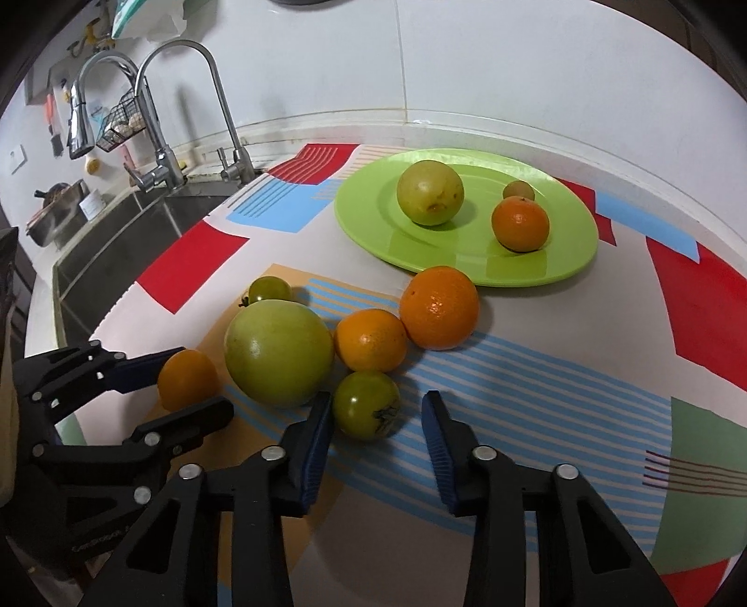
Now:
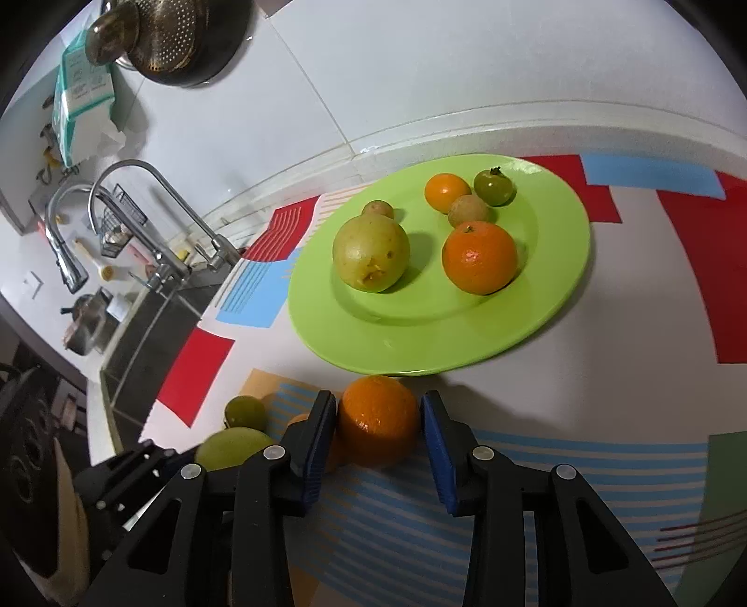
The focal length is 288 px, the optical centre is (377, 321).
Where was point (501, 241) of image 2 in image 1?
[542, 218]
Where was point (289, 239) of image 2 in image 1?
[319, 170]
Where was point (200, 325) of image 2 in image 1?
[206, 221]
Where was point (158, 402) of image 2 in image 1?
[136, 286]
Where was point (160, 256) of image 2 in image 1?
[162, 156]
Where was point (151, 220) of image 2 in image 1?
[160, 122]
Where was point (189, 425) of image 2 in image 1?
[173, 312]
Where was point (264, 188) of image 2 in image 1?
[301, 121]
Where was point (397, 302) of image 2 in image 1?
[438, 237]
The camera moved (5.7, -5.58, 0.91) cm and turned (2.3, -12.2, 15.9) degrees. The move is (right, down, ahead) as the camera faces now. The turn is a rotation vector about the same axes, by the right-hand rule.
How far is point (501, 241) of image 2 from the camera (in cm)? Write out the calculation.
In image 1: (542, 218)
Lens distortion: too large to triangulate
Estimated depth ≈ 13.0 cm
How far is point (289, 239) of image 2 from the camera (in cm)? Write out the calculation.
In image 1: (319, 170)
Lens distortion: too large to triangulate
Estimated depth ≈ 32.5 cm
